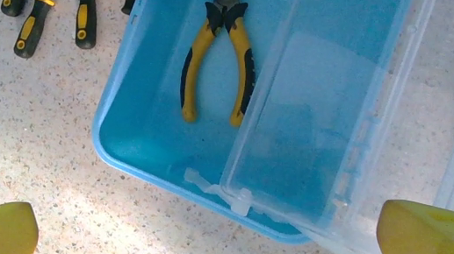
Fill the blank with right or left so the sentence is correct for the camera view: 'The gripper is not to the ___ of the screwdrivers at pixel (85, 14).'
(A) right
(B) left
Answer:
B
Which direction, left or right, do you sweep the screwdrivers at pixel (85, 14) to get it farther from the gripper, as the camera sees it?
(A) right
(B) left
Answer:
B
